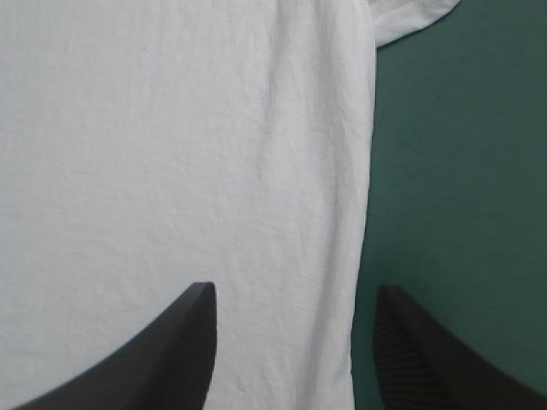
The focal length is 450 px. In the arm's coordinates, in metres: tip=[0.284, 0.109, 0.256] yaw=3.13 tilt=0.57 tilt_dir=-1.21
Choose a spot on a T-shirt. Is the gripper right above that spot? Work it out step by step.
T-shirt: at (185, 140)
Where the gripper would land: (349, 292)
Offset right in the image ≈ -0.117 m
Offset up in the image ≈ 0.104 m
Image right, in the arm's axes = (cos(yaw), sin(yaw)) = (cos(3.13), sin(3.13)) = (-1.000, 0.012)
Image up, in the arm's axes = (-sin(yaw), cos(yaw)) = (-0.012, -1.000)
Move = offset right × image right + offset up × image up = -0.117 × (-1.000, 0.012) + 0.104 × (-0.012, -1.000) = (0.116, -0.105) m
Target = tip + move = (0.284, 0.109) + (0.116, -0.105) = (0.400, 0.004) m
Length of the move = √(0.116² + (-0.105)²) = 0.156 m
Lined up (within 0.02 m)? 0.156 ≥ 0.02, so no
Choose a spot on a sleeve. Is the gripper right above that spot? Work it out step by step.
Sleeve: at (397, 18)
Where the gripper would land: (349, 292)
Offset right in the image ≈ 0.032 m
Offset up in the image ≈ 0.186 m
Image right, in the arm's axes = (cos(yaw), sin(yaw)) = (cos(3.13), sin(3.13)) = (-1.000, 0.012)
Image up, in the arm's axes = (-sin(yaw), cos(yaw)) = (-0.012, -1.000)
Move = offset right × image right + offset up × image up = 0.032 × (-1.000, 0.012) + 0.186 × (-0.012, -1.000) = (-0.034, -0.186) m
Target = tip + move = (0.284, 0.109) + (-0.034, -0.186) = (0.250, -0.077) m
Length of the move = √((-0.034)² + (-0.186)²) = 0.189 m
Lined up (within 0.02 m)? 0.189 ≥ 0.02, so no
